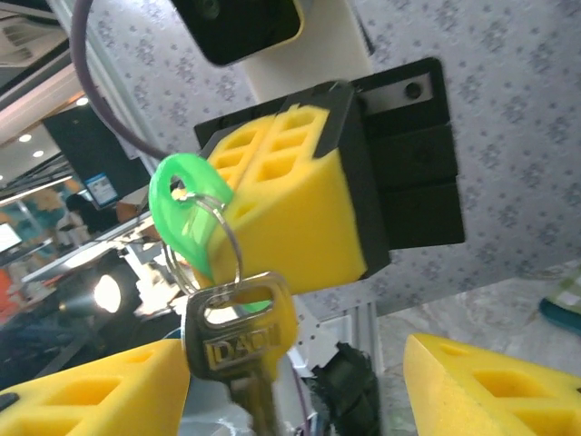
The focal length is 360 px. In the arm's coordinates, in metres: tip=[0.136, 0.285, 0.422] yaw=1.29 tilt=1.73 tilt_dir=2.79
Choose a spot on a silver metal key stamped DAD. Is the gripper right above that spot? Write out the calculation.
Silver metal key stamped DAD: at (238, 341)
Where the gripper would land: (295, 352)
Offset right in the image ≈ -0.004 m
Offset up in the image ≈ -0.018 m, ignoring height (the point only appears above the landing spot because of the viewpoint)
Image right, in the arm's axes = (cos(yaw), sin(yaw)) = (cos(1.29), sin(1.29)) = (0.277, 0.961)
Image up, in the arm's axes = (-sin(yaw), cos(yaw)) = (-0.961, 0.277)
Move = offset right * image right + offset up * image up = -0.004 * (0.277, 0.961) + (-0.018) * (-0.961, 0.277) = (0.016, -0.009) m
New position = tip + move = (0.136, 0.285) + (0.016, -0.009) = (0.152, 0.276) m
Distance to move = sqrt(0.016^2 + (-0.009)^2) = 0.018 m
Lined up (within 0.02 m)? 0.018 < 0.02, so yes
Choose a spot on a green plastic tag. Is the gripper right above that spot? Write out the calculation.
Green plastic tag: at (186, 204)
Where the gripper would land: (295, 352)
Offset right in the image ≈ -0.003 m
Offset up in the image ≈ -0.010 m, ignoring height (the point only appears above the landing spot because of the viewpoint)
Image right, in the arm's axes = (cos(yaw), sin(yaw)) = (cos(1.29), sin(1.29)) = (0.277, 0.961)
Image up, in the arm's axes = (-sin(yaw), cos(yaw)) = (-0.961, 0.277)
Move = offset right * image right + offset up * image up = -0.003 * (0.277, 0.961) + (-0.010) * (-0.961, 0.277) = (0.009, -0.006) m
New position = tip + move = (0.136, 0.285) + (0.009, -0.006) = (0.145, 0.279) m
Distance to move = sqrt(0.009^2 + (-0.006)^2) = 0.011 m
Lined up (within 0.02 m)? 0.011 < 0.02, so yes
